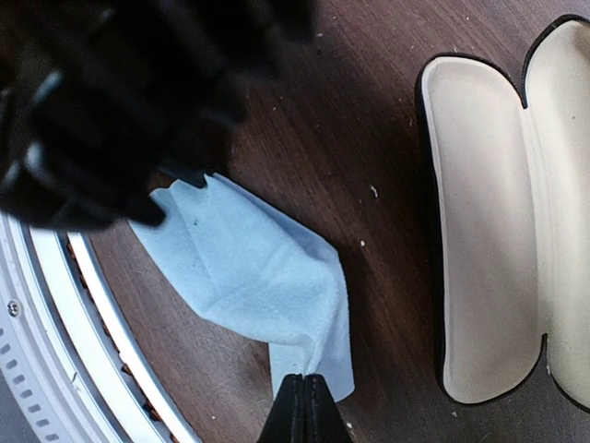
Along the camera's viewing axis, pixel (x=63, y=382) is 12.9cm out.
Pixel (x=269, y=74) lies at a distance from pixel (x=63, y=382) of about 20.7cm.
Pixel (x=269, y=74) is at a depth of 14.0cm.
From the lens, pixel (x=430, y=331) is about 12.9cm away.
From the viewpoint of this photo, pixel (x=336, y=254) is 12.6cm away.
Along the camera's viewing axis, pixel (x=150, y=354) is 13.2cm out.
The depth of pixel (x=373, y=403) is 12.7cm.
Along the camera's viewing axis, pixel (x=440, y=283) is 11.5cm out.
